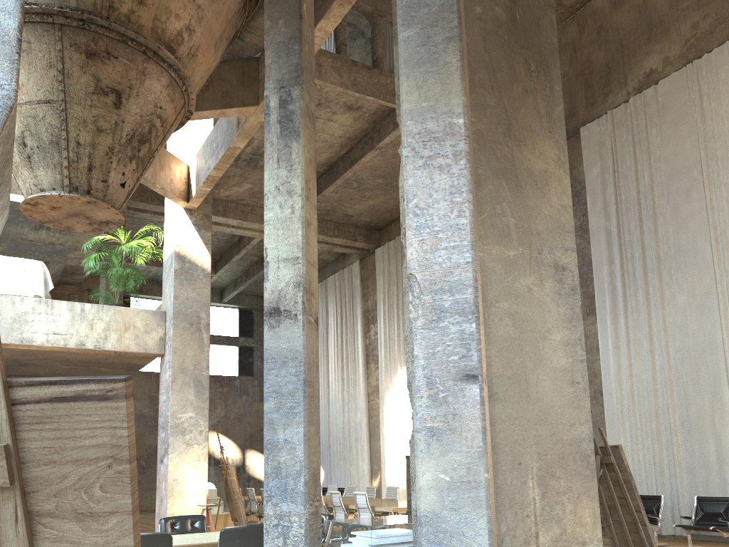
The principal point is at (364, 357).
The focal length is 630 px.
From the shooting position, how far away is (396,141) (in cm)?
1547

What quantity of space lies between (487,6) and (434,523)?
144 inches

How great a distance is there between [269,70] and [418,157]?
8.18ft

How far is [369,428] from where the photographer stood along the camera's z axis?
2104cm

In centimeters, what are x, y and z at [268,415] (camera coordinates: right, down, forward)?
(-68, 41, 444)

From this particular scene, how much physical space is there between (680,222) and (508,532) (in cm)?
996

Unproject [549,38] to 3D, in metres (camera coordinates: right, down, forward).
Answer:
(1.39, -2.41, 4.72)

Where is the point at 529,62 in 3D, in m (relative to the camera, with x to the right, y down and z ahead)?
(1.20, -2.15, 4.55)

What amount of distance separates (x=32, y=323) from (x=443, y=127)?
8.08m

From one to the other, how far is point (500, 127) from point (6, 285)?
8.41m

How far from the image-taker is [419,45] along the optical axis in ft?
10.3

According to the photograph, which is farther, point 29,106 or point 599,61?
point 599,61

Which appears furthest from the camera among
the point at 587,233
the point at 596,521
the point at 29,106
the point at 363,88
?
the point at 587,233

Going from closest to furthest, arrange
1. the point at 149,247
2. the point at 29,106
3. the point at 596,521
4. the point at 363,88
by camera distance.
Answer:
the point at 596,521 → the point at 29,106 → the point at 149,247 → the point at 363,88

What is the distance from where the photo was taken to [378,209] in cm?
1948

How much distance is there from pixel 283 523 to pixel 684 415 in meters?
9.45

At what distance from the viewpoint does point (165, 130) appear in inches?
224

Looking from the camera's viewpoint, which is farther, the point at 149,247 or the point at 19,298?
the point at 149,247

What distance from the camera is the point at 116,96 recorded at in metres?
5.09

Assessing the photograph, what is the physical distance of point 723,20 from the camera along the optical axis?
11.3 meters

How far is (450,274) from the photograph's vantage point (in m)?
2.92

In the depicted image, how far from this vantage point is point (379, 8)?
516 inches

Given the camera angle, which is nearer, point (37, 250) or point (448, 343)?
point (448, 343)
